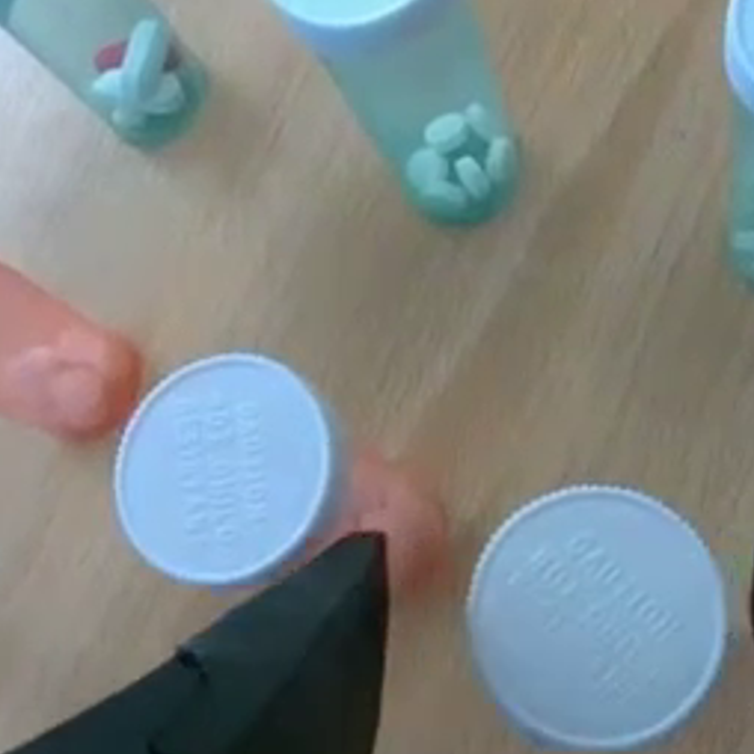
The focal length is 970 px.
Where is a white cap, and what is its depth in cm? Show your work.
Position in the image: (598, 595)
Endpoints: (598, 488), (598, 749)
Size in pixels = 749 − 488 = 261 px
Actual size ≈ 2.5 cm
Distance from the camera = focal length × actual size ÷ size in pixels = 970 × 2.5 ÷ 261 = 9.3 cm
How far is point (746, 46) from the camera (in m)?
0.108
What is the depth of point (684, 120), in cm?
17.1
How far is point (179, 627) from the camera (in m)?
0.167
